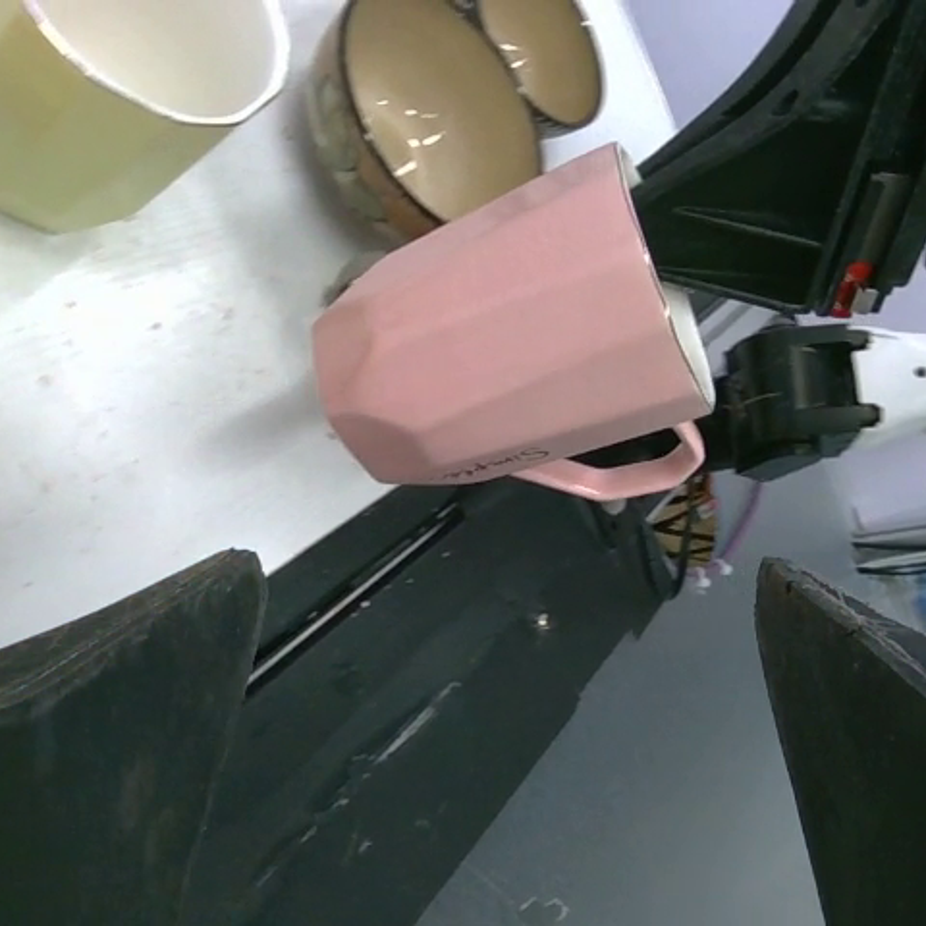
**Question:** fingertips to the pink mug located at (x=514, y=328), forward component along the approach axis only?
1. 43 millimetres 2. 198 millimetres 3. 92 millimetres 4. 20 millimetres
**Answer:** 3

